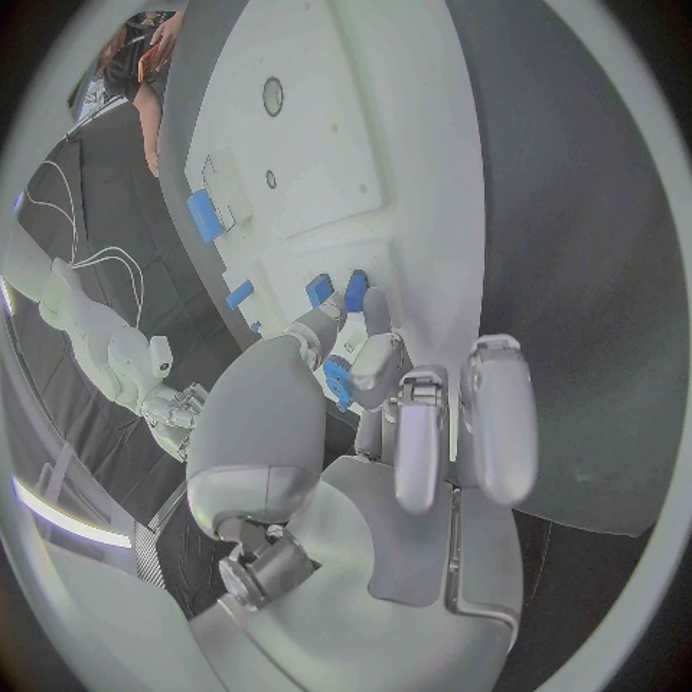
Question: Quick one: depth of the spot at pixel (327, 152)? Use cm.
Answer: about 9 cm

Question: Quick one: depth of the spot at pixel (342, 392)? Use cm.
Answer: about 25 cm

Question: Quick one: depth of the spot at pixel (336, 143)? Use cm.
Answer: about 8 cm

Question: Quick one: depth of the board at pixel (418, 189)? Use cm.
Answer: about 8 cm

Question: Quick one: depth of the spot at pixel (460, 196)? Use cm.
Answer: about 7 cm

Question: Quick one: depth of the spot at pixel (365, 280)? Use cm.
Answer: about 13 cm

